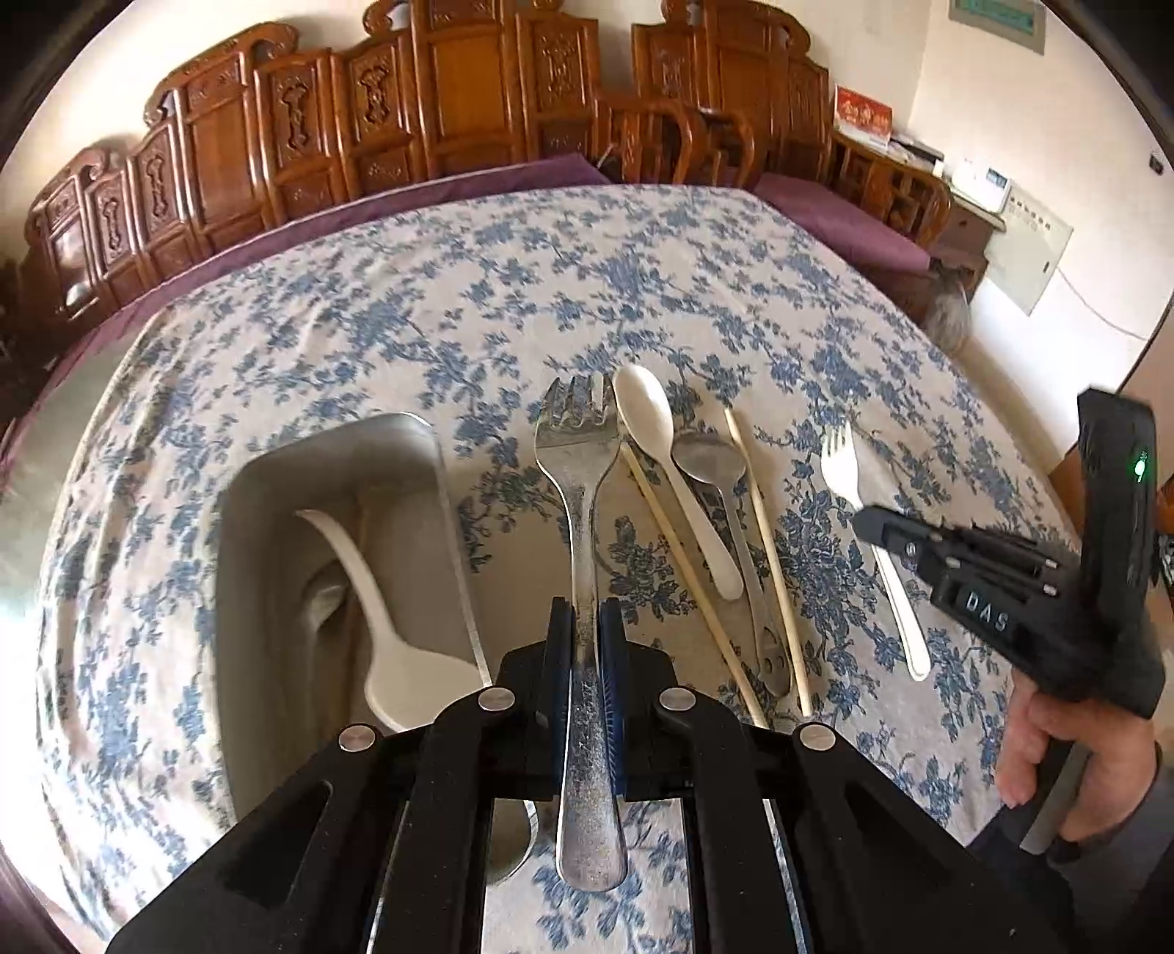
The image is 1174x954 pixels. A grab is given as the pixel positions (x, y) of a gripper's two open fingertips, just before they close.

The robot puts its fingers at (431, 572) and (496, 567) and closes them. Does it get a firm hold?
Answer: Yes

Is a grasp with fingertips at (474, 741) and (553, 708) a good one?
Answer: No

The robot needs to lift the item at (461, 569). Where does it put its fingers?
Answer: [[444, 608], [497, 594]]

